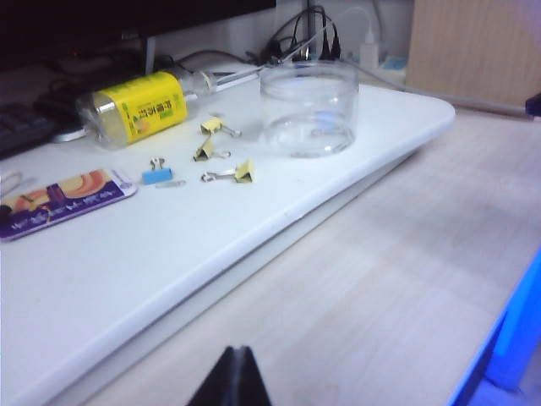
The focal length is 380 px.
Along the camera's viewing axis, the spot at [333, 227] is 381 millimetres out.
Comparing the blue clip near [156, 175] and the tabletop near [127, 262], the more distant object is the blue clip.
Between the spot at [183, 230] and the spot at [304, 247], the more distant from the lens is the spot at [304, 247].
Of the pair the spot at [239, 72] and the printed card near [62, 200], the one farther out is the spot at [239, 72].
